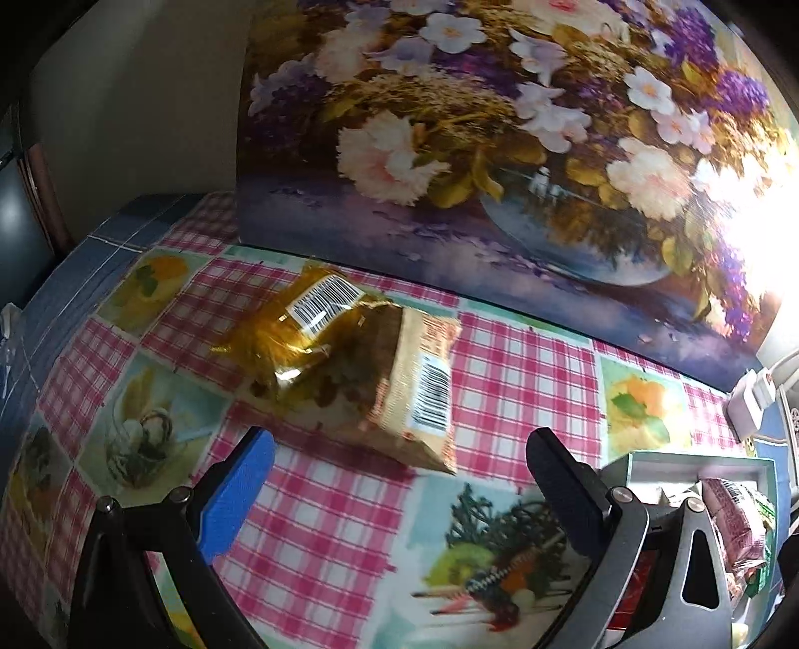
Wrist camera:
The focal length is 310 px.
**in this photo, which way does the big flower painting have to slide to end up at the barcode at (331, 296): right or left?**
left

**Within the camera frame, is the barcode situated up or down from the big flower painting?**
down

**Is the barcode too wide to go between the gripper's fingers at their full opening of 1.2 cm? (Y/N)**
Y

